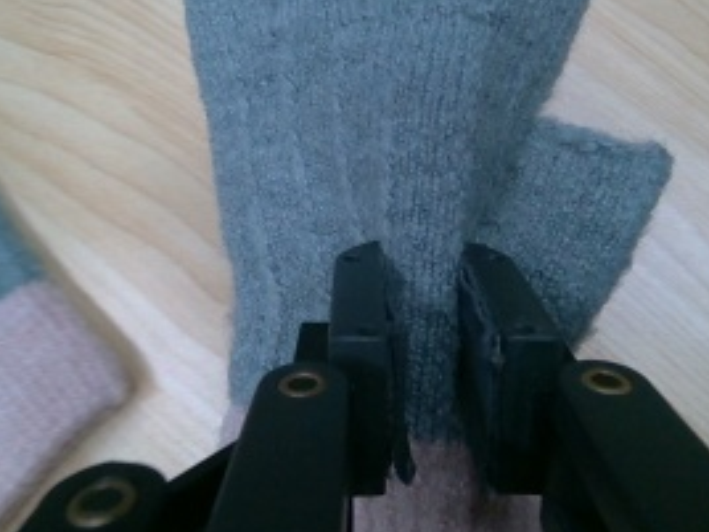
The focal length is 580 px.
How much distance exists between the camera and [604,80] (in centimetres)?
20.4

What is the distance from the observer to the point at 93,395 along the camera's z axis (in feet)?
0.628

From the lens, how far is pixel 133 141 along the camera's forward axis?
217 mm

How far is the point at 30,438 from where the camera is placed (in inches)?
7.50

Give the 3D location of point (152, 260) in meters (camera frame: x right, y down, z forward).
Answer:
(-0.073, -0.002, 0.210)

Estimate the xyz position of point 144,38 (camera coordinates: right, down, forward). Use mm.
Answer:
(-82, -89, 223)

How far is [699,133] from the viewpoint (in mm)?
199

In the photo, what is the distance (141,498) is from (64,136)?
20.0 centimetres

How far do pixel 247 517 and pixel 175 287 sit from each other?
16.8 cm

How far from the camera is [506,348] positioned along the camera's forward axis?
7.3cm

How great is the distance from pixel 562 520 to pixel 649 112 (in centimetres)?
17.6

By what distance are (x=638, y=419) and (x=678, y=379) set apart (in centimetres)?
15.1

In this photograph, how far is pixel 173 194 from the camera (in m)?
0.213

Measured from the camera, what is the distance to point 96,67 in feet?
0.732

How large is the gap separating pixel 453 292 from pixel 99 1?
208 millimetres

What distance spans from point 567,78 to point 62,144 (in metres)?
0.191

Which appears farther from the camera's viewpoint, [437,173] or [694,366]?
[694,366]

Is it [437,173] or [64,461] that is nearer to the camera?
[437,173]

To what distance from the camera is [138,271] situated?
8.28 inches

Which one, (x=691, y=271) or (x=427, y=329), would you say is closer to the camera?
(x=427, y=329)

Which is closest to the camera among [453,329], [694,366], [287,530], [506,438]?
[287,530]

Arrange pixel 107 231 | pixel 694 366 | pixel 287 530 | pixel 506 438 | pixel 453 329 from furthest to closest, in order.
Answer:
pixel 107 231 → pixel 694 366 → pixel 453 329 → pixel 506 438 → pixel 287 530

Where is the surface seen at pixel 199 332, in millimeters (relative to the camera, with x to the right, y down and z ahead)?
(-54, 23, 205)
